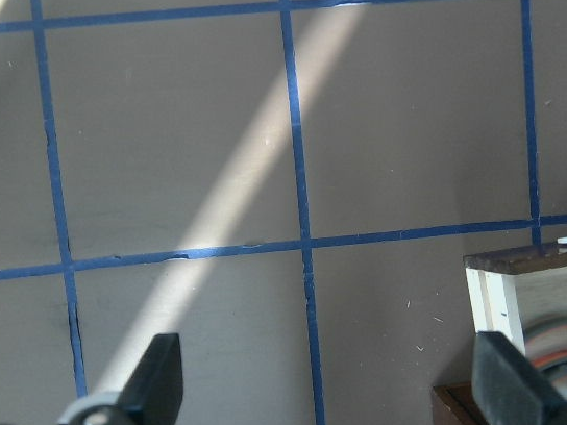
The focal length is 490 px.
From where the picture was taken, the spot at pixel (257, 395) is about 49.6 cm away.
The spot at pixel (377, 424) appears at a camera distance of 50.2 cm.
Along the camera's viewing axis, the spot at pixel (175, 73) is 47.6 cm out.
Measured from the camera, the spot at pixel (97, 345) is 48.8 cm away.
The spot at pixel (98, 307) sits 48.6 cm from the camera.
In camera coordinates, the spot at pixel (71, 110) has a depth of 47.4 cm.
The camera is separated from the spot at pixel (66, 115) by 47.4 cm.
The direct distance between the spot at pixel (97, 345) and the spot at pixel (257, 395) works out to 16.9 cm.
